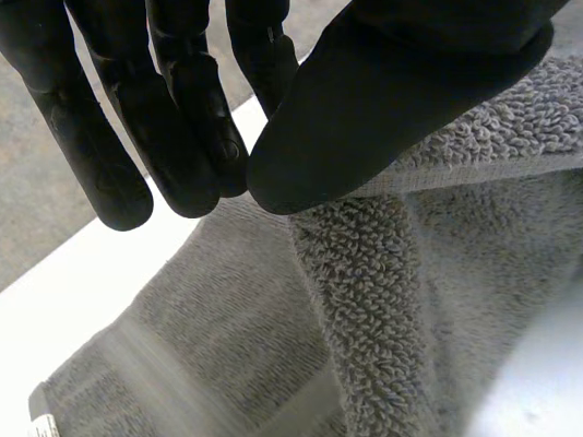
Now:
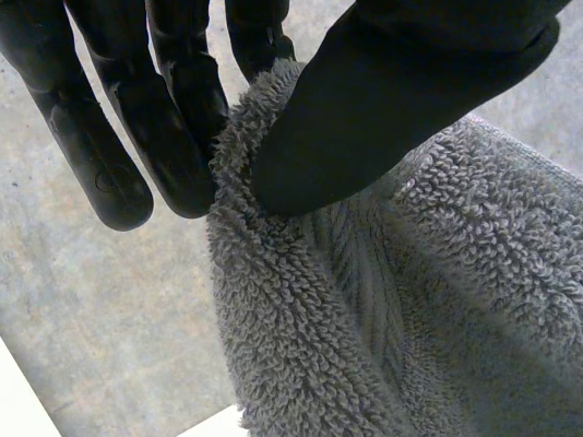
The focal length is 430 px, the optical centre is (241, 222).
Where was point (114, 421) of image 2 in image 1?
out of view
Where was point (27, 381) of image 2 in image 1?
out of view
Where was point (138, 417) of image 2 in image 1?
out of view
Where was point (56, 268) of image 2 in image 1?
out of view
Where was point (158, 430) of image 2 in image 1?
out of view
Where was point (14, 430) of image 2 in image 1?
out of view
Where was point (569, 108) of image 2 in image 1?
out of view
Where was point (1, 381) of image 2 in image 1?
out of view
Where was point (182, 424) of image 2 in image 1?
[20, 266]
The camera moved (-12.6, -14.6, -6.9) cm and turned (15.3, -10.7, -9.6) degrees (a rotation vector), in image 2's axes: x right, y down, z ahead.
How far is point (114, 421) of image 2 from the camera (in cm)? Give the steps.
Same point in image 1: out of view, so can't triangulate
Depth ≈ 68.2 cm
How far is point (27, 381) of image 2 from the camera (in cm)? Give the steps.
Same point in image 1: out of view, so can't triangulate
Depth ≈ 64.8 cm
